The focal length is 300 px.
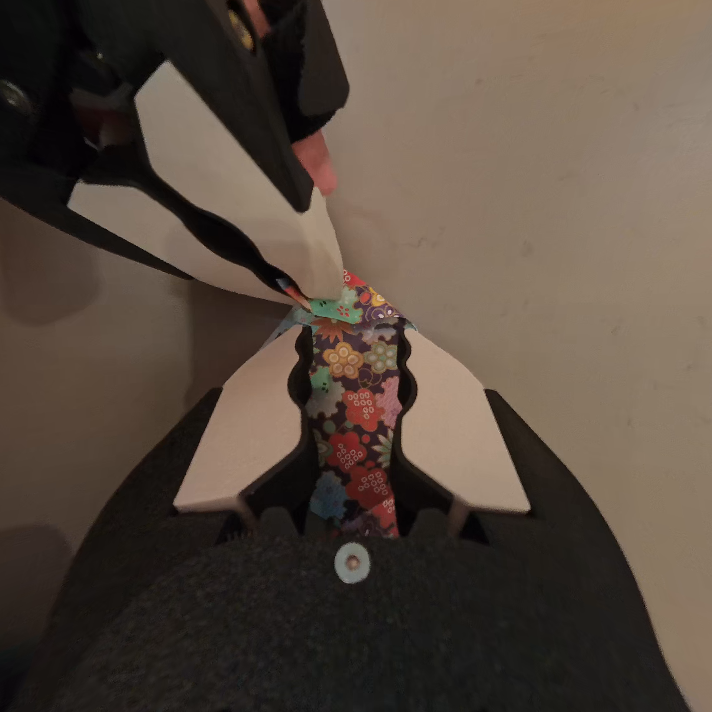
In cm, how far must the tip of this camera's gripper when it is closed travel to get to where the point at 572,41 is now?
19.8

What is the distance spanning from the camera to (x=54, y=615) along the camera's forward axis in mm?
46

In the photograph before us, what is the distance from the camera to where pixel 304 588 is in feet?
0.15

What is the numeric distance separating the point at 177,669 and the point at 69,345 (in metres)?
0.16

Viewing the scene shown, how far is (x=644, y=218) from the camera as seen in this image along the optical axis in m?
0.15

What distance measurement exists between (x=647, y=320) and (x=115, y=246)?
0.23m

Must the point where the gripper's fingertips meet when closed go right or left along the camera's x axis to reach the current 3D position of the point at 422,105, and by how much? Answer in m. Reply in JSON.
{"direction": "right", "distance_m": 0.036}

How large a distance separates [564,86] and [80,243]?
0.859 ft

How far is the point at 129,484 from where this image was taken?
64mm

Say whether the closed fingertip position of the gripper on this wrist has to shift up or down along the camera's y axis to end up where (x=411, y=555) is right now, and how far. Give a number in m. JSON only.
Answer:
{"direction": "down", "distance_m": 0.044}

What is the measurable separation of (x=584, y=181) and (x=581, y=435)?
12.9cm

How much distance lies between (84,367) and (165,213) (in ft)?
0.33

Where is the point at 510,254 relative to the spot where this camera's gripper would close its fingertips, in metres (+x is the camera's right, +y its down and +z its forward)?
(0.079, -0.041, 0.008)

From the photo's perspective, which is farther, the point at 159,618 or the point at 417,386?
the point at 417,386

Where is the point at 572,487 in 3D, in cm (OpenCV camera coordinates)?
(4.7, 2.9, 6.5)

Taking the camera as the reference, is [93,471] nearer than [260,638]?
No

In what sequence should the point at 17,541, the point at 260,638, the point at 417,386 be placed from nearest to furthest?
the point at 260,638
the point at 417,386
the point at 17,541

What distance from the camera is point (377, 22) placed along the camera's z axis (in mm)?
160

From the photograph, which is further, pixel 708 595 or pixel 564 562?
pixel 708 595

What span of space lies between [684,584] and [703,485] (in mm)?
46

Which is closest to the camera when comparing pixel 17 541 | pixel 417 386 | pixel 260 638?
pixel 260 638

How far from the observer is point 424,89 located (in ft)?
0.52

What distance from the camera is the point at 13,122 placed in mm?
67

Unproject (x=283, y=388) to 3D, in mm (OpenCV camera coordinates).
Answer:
(-22, 10, 90)

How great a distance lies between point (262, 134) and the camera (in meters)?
0.07

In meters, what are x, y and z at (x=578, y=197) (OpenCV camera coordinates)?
(0.115, -0.082, 0.154)

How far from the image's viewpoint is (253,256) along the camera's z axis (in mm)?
112
